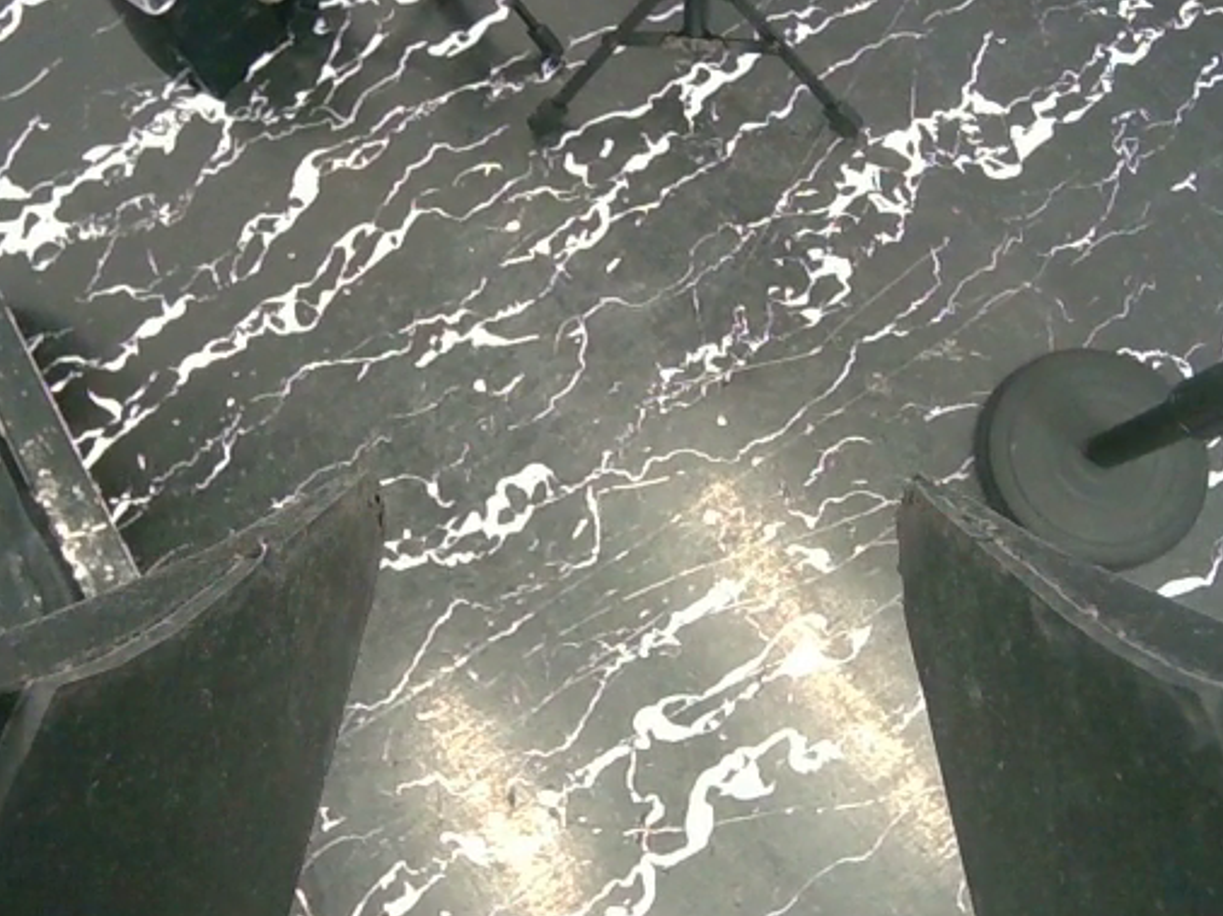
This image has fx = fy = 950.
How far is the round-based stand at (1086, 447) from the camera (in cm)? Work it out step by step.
Actual size ≈ 11.0 cm
Edges: (996, 392), (1198, 516)
Apparent size = √((1198 − 996)² + (516 − 392)²) = 237 px
Distance from the camera = focal length × actual size / apparent size = 950 × 11.0 / 237 = 44.1 cm
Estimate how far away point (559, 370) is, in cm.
49.6
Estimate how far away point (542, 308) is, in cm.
50.5
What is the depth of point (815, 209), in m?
0.514
